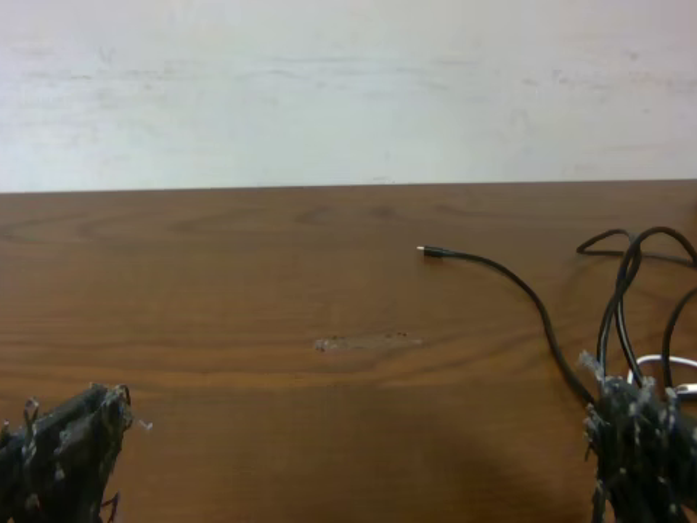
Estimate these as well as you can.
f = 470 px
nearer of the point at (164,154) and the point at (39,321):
the point at (39,321)
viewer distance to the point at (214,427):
29.5 centimetres
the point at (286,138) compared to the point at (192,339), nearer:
the point at (192,339)
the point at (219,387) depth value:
32.5 centimetres
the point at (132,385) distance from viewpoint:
32.4 centimetres
